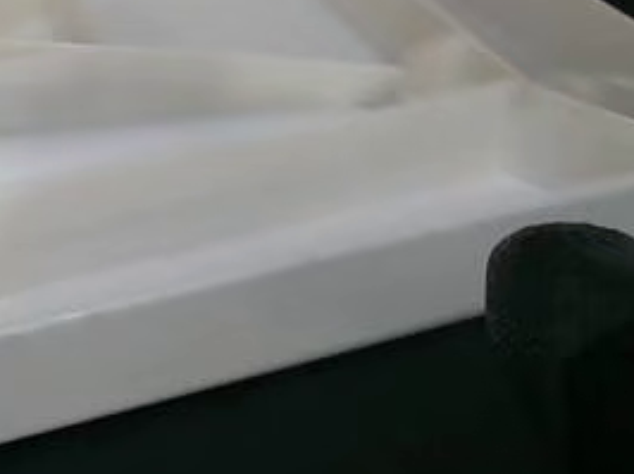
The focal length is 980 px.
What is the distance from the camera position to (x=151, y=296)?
219 millimetres

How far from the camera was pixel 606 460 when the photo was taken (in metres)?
0.09

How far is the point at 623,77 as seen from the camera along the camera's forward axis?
292 millimetres

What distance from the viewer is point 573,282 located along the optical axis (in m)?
0.09

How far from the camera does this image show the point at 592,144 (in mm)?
267
